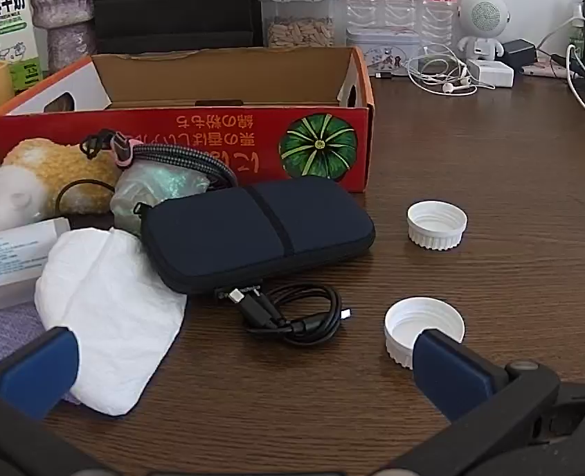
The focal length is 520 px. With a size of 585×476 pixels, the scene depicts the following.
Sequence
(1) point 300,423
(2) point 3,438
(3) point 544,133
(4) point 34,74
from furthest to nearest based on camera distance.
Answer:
(4) point 34,74, (3) point 544,133, (1) point 300,423, (2) point 3,438

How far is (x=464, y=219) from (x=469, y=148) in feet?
0.577

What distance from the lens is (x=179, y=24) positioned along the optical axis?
72.0 cm

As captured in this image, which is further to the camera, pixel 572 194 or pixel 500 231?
pixel 572 194

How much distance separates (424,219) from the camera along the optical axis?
34.4cm

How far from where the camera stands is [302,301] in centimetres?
29.5

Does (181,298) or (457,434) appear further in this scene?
(181,298)

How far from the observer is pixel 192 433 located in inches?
8.56

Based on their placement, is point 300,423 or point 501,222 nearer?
point 300,423

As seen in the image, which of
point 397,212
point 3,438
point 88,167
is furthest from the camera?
point 397,212

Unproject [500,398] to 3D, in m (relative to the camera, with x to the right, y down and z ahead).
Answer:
(0.036, 0.027, 0.080)

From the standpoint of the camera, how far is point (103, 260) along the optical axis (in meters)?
0.260

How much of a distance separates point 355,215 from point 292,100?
305 mm

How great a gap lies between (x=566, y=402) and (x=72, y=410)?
21.7 cm

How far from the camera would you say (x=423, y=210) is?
1.160 ft

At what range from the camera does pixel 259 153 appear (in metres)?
0.390

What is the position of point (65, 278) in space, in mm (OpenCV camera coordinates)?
(-112, 21, 238)

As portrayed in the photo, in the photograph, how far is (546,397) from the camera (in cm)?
7.9

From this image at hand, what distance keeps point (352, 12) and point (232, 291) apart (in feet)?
1.984

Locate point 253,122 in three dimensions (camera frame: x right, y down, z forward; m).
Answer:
(-0.029, -0.085, 0.377)

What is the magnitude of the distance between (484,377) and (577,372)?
188 mm

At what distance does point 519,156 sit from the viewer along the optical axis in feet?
1.545

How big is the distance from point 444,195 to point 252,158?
157 mm
